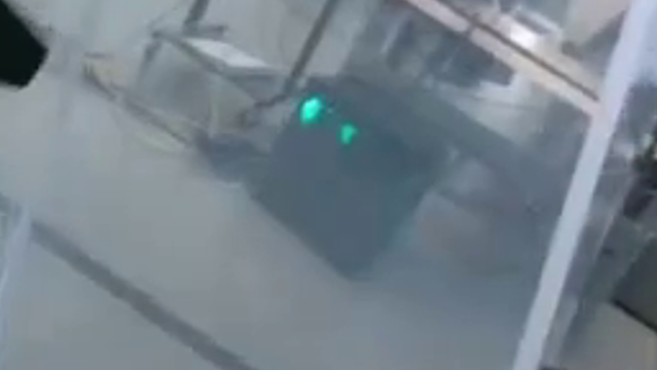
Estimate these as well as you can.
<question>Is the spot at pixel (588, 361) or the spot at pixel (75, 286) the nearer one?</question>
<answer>spot at pixel (75, 286)</answer>
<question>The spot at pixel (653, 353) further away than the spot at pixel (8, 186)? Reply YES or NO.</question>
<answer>YES.</answer>
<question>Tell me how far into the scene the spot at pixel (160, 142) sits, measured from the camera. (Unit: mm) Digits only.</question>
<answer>210</answer>
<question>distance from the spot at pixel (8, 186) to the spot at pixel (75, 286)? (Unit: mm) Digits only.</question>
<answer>32</answer>
